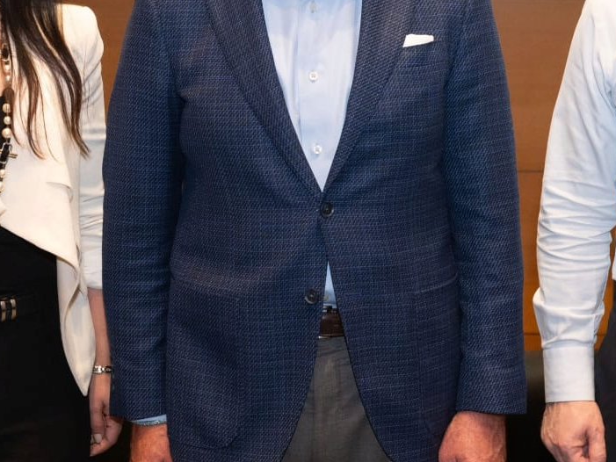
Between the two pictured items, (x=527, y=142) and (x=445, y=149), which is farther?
(x=527, y=142)

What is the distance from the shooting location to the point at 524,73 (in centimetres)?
469

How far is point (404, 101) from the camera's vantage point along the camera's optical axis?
1.75 metres

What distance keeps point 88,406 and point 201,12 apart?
71 cm

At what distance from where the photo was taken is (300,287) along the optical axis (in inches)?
70.2

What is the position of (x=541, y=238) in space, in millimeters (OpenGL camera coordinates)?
(400, -13, -2053)

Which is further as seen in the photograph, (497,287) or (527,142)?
(527,142)

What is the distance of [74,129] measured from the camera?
6.62ft

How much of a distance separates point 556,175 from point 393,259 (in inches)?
15.9

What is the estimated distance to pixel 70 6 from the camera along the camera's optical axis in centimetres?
213

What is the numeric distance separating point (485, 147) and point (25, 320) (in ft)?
2.56

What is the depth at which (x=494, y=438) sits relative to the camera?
1887mm

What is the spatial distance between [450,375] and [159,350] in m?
0.45

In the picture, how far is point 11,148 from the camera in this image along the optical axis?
197 cm

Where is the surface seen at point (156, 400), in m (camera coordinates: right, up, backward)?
(-0.24, -0.26, -1.92)

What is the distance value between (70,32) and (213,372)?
2.20ft

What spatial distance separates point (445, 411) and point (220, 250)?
428 mm

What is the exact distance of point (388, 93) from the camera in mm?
1748

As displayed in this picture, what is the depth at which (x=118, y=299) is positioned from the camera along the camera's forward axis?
1903 mm

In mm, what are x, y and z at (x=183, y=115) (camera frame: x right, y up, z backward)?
(-191, 178, -1848)

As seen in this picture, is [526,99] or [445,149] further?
[526,99]
